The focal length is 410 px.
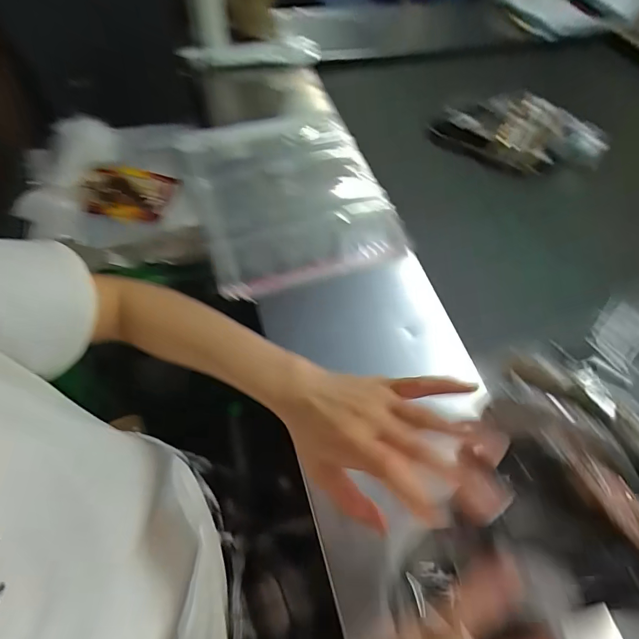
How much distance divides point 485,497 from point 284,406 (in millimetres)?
146

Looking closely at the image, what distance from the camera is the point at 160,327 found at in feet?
1.162

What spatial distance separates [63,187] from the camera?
671 millimetres

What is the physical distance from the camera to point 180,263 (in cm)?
67.2

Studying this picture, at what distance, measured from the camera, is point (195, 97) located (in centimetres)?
103.4

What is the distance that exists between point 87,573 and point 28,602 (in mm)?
46

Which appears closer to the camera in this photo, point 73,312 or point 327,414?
point 327,414

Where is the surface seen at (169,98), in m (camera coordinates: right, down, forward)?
(-0.411, -0.606, 1.112)

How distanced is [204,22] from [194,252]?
0.622 m

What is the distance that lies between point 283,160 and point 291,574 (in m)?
0.618

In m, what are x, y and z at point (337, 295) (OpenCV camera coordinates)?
(0.024, -0.034, 0.561)

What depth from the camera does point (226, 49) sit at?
2.997 feet

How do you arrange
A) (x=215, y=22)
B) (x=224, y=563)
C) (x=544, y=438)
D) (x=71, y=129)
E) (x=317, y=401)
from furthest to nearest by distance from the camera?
1. (x=215, y=22)
2. (x=71, y=129)
3. (x=224, y=563)
4. (x=317, y=401)
5. (x=544, y=438)

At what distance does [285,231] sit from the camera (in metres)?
0.632

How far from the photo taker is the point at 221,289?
1.805 feet

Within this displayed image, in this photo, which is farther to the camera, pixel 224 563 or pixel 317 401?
pixel 224 563

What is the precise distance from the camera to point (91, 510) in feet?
0.957

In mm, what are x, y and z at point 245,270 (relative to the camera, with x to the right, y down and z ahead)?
(-106, -69, 576)

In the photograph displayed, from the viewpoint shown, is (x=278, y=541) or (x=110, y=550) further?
(x=278, y=541)

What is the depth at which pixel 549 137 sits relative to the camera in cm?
77.2

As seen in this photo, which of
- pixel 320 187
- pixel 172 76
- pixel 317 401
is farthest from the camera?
pixel 172 76

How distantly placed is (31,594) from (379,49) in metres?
1.271

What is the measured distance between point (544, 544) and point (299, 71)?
3.357 ft
